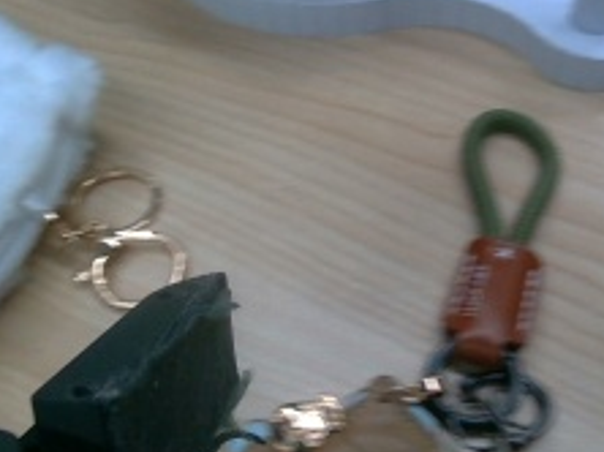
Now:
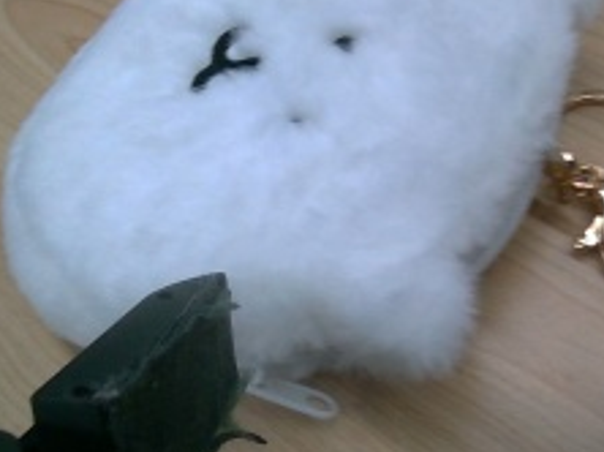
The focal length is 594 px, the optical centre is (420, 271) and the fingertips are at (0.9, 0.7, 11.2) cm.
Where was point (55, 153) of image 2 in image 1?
out of view
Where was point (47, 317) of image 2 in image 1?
out of view
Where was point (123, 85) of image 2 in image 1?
out of view
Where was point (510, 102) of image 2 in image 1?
out of view
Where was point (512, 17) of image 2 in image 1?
out of view
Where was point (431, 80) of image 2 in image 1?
out of view
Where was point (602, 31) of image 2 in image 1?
[139, 125]
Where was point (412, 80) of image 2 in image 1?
out of view
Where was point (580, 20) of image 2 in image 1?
[65, 122]
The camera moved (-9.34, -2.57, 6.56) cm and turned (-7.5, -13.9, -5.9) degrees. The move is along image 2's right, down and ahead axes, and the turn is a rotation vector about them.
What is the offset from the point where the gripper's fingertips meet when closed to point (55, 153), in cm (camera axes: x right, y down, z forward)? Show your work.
In image 1: out of view, so can't triangulate
Depth by eye ≈ 12.9 cm
Right of the camera = (x - centre x) · depth / focal length = (55 - 420) · 12.9 / 594 = -7.9 cm
Down from the camera = (y - centre y) · depth / focal length = (153 - 271) · 12.9 / 594 = -2.6 cm
From the fingertips = (right, down, depth) - fingertips = (-7.9, -2.6, 12.9) - (0.9, 0.7, 11.2) = (-8.8, -3.3, 1.7) cm
Would closing now pinch that exact spot? no
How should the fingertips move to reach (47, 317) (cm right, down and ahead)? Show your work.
In image 1: out of view, so can't triangulate
Depth by eye ≈ 12.7 cm
Right of the camera = (x - centre x) · depth / focal length = (47 - 420) · 12.7 / 594 = -8.0 cm
Down from the camera = (y - centre y) · depth / focal length = (317 - 271) · 12.7 / 594 = 1.0 cm
From the fingertips = (right, down, depth) - fingertips = (-8.0, 1.0, 12.7) - (0.9, 0.7, 11.2) = (-8.9, 0.3, 1.5) cm
Would closing now pinch that exact spot? no
